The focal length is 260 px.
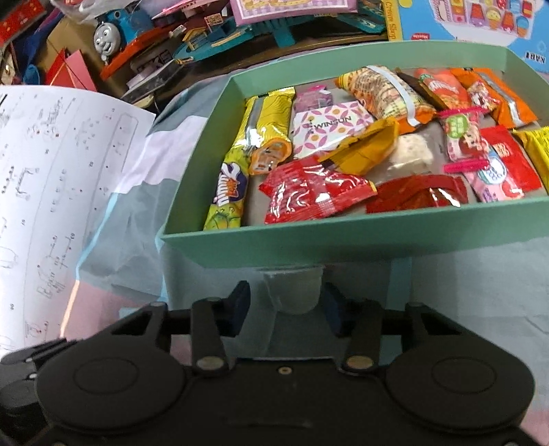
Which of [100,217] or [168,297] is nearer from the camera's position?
[168,297]

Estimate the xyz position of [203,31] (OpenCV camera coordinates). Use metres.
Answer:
(-0.190, -0.457, 0.445)

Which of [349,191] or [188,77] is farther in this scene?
[188,77]

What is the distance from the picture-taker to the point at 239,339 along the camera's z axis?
0.17 metres

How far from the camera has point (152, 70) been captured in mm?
530

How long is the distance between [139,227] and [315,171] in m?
0.22

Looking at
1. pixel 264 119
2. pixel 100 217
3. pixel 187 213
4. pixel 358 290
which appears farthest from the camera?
pixel 100 217

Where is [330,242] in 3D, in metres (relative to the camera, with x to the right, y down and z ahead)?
(0.027, 0.009, 0.146)

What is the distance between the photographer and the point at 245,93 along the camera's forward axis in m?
0.30

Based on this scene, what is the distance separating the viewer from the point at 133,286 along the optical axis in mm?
229

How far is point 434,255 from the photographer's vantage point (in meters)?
0.15

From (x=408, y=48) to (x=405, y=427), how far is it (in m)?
0.33

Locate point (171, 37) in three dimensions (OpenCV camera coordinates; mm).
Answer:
(-337, -563, 547)

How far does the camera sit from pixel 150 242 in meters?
0.25

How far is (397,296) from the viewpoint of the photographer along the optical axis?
5.90 inches

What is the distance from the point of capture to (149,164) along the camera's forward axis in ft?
1.16

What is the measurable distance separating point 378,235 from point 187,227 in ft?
0.47

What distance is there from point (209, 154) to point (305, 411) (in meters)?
0.23

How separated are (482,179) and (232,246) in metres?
0.19

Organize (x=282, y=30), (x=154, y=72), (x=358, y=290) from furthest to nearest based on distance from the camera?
(x=154, y=72)
(x=282, y=30)
(x=358, y=290)

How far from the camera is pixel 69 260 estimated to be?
29.8 centimetres

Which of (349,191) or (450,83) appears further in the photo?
(450,83)

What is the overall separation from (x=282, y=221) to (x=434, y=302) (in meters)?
0.12
